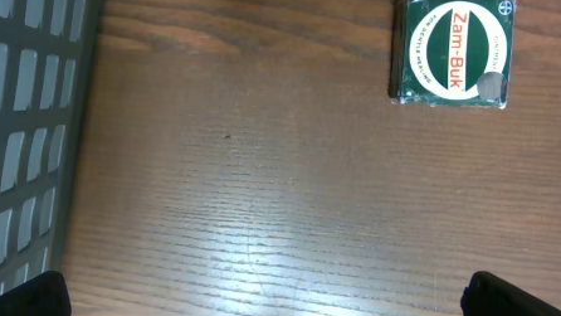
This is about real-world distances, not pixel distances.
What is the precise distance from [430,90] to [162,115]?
0.168 metres

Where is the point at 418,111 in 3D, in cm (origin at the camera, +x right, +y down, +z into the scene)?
(8.8, -3.0, 26.6)

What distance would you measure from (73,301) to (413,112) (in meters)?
0.268

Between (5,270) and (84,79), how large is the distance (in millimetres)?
122

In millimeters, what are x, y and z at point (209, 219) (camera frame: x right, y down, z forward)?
(-49, 42, 276)

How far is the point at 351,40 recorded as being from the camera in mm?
261

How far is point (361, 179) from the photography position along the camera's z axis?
27.2 cm

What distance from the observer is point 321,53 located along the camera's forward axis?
0.860ft

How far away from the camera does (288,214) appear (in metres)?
0.275

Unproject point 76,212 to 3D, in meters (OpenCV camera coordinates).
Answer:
(-0.142, 0.037, 0.277)

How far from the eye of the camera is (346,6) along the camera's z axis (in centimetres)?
25.9

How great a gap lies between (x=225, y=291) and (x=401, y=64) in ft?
0.614

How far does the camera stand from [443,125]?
0.875ft

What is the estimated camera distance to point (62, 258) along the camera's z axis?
0.280 m

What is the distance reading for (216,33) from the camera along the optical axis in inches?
10.30

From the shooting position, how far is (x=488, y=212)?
0.895 feet

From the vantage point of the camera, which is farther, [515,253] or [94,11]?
[515,253]

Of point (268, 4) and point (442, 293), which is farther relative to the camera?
point (442, 293)

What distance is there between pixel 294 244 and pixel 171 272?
0.088 metres
